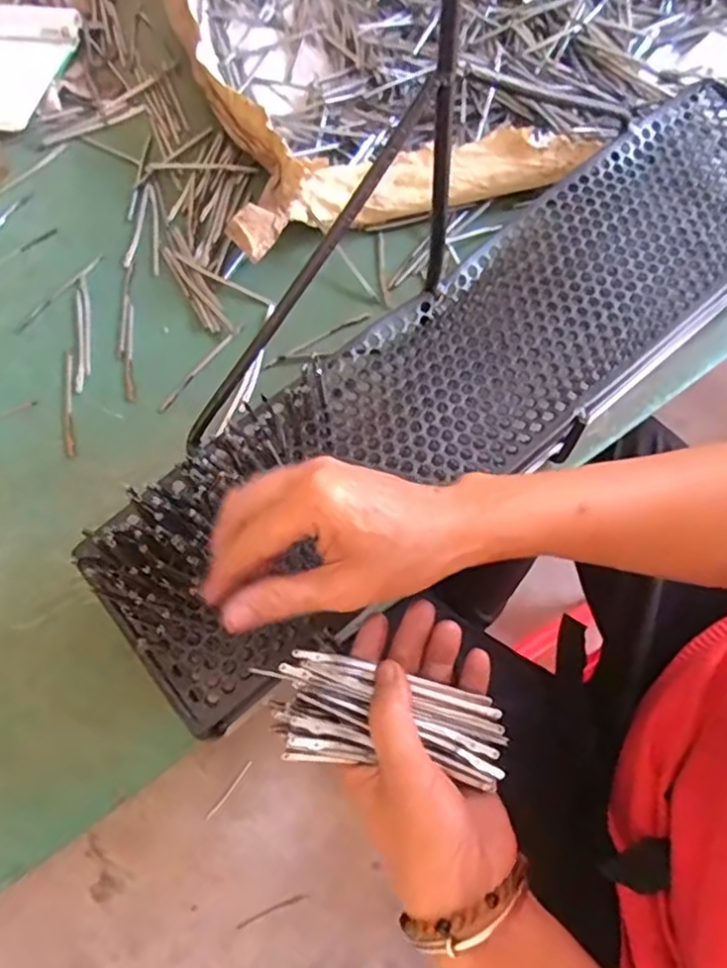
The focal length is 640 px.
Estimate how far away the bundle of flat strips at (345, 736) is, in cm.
31.7
